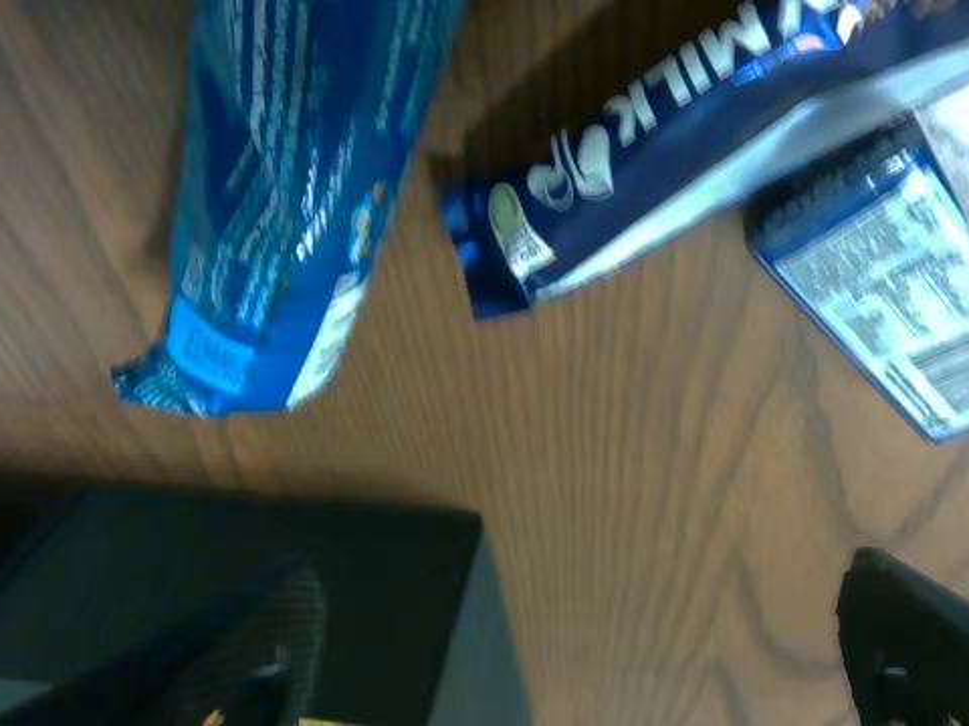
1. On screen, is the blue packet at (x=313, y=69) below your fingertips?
no
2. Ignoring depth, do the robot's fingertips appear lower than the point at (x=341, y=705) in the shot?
no
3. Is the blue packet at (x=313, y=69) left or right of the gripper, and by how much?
44mm left
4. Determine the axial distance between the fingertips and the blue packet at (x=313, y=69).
48mm
